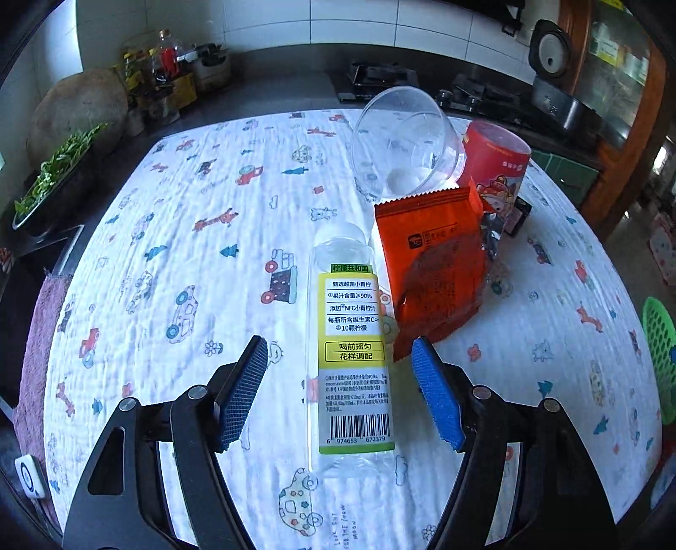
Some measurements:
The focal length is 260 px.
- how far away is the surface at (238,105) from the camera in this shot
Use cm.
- ~52.5 cm.
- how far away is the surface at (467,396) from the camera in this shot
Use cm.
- ~7.0 cm.
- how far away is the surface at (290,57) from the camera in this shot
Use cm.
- ~71.5 cm.
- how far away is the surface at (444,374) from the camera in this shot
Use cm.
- ~8.3 cm.
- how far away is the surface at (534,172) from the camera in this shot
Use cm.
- ~35.5 cm.
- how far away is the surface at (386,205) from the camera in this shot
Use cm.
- ~12.5 cm.
